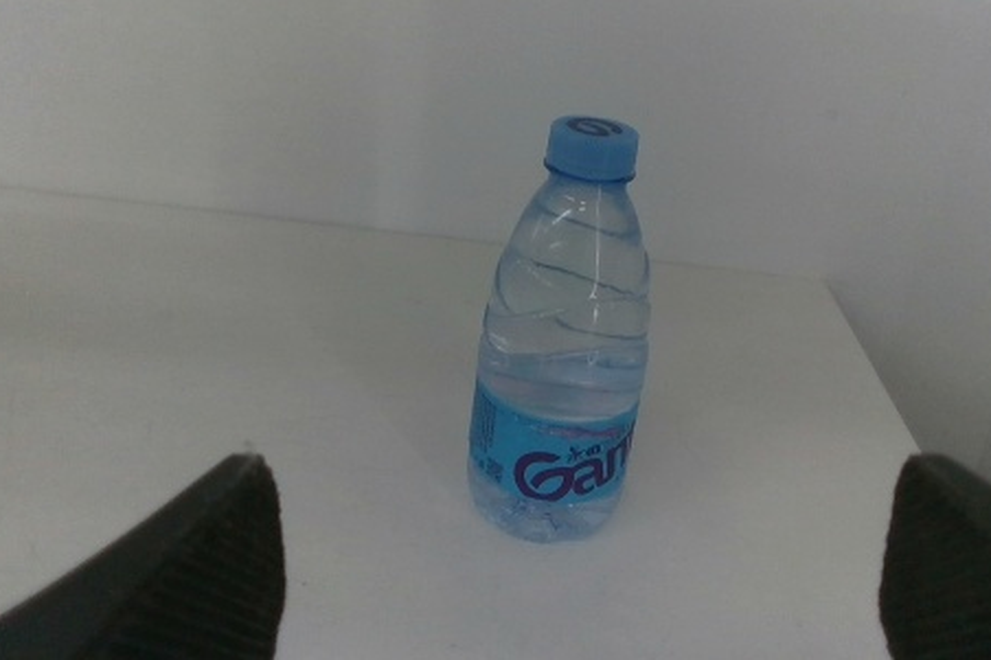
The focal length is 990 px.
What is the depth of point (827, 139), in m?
0.61
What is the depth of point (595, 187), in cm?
34.0
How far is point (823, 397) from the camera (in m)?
0.53
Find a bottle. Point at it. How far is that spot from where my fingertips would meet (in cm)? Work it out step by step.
Where the fingertips would meet: pixel (579, 538), depth ≈ 11.9 cm
Bottle: pixel (564, 340), depth ≈ 35.4 cm
Ahead = object depth - fingertip depth = 35.4 - 11.9 = 23.5 cm
Right of the fingertips ≈ 0.9 cm
Down from the fingertips ≈ -0.7 cm
Straight-line distance = √(ahead² + right² + down²) = √(23.5² + 0.9² + (-0.7)²) = 23.5 cm
